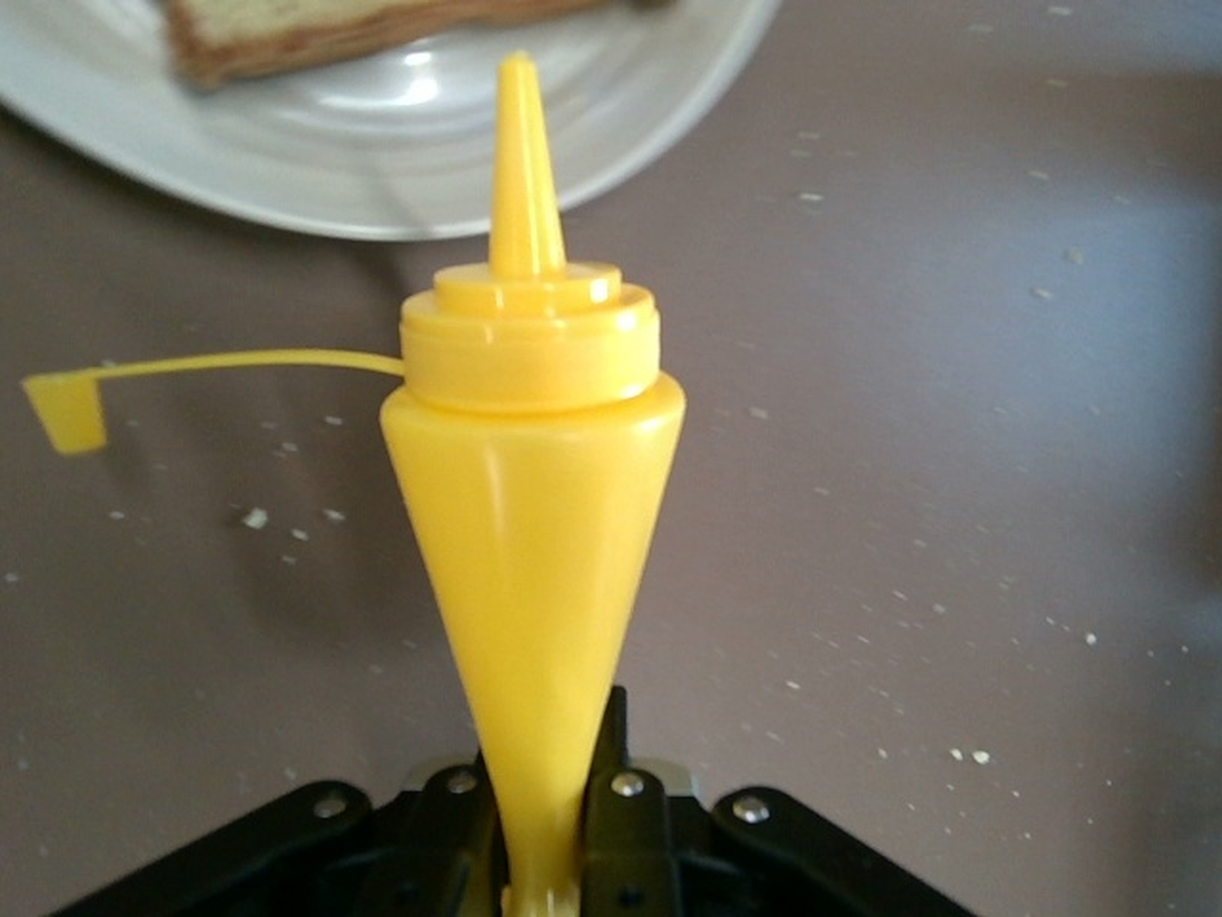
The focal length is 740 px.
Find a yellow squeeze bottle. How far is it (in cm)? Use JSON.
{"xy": [531, 421], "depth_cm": 10.3}
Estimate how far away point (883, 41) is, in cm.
21.7
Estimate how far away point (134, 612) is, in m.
0.182
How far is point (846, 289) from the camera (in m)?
0.238
